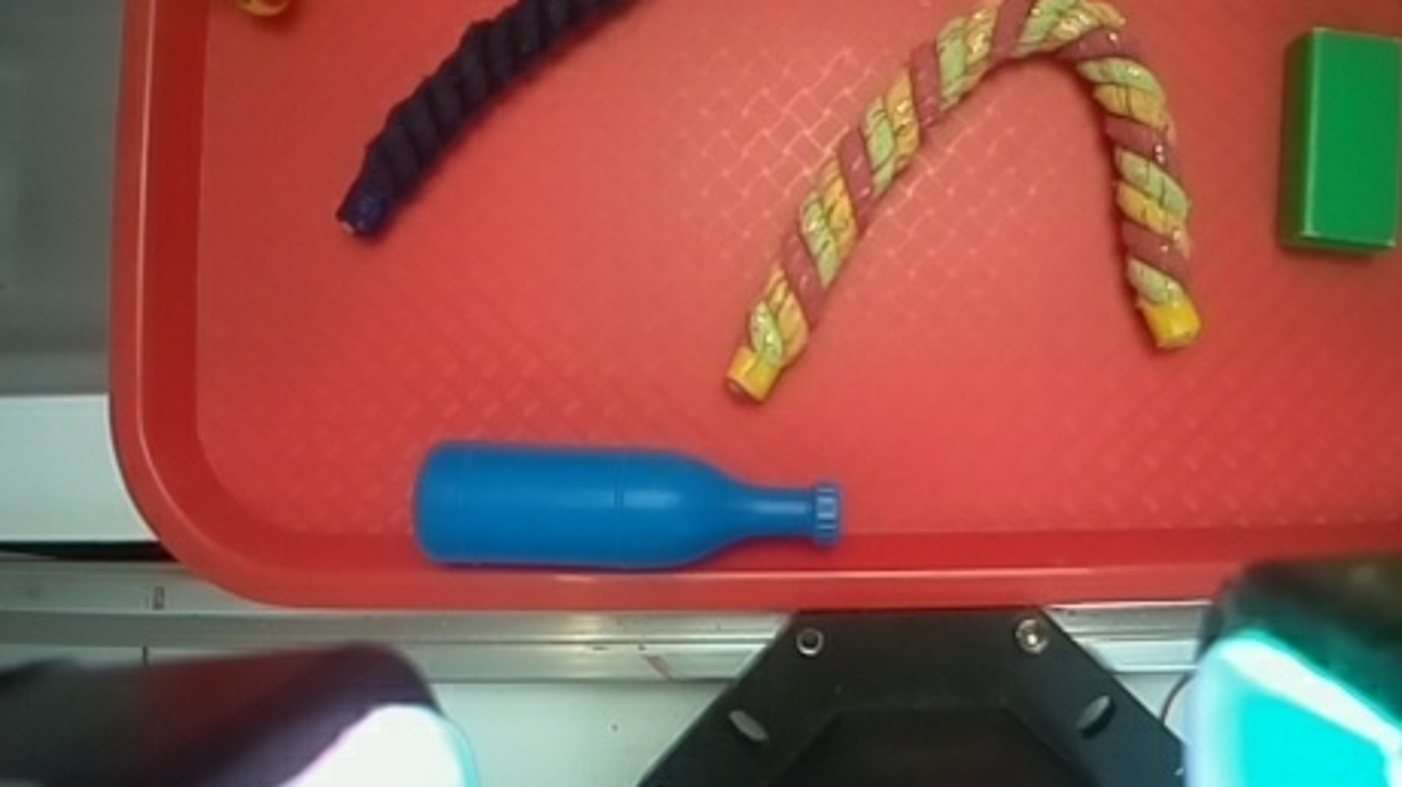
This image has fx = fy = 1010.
How much is the width of the small bright-blue plastic bottle located at <618, 512>? Reply in plain English. Around 0.030 m across.
How far does the small bright-blue plastic bottle located at <618, 512> extend at its longest? Reply in plain English. 0.106 m or so.
